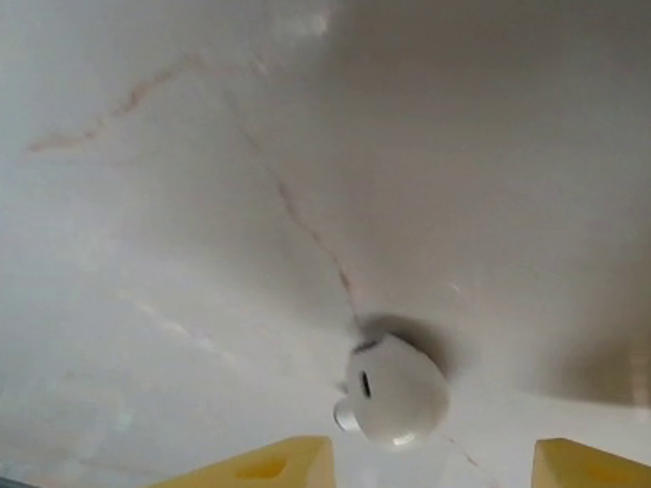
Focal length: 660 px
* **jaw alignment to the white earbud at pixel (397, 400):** Left: 0.5 cm, then up: 1.1 cm.
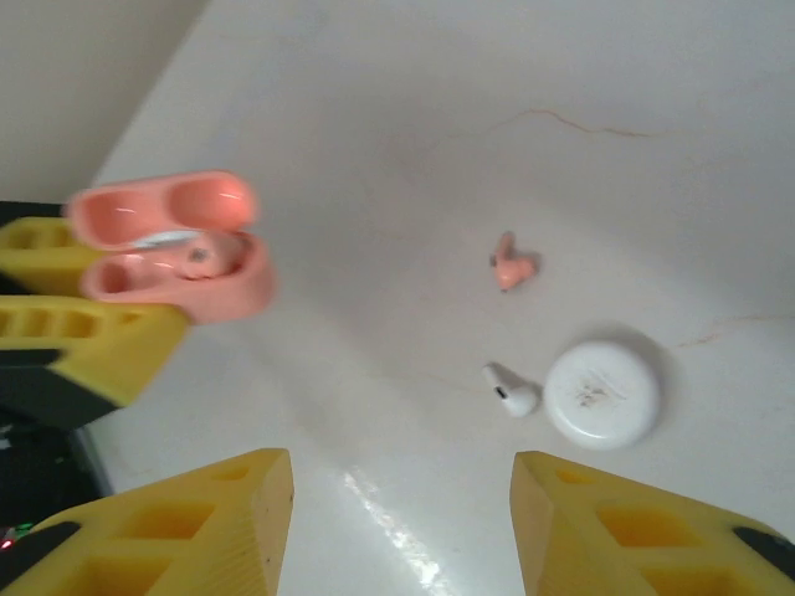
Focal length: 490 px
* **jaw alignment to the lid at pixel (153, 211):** Left: 8.0 cm, then up: 2.7 cm.
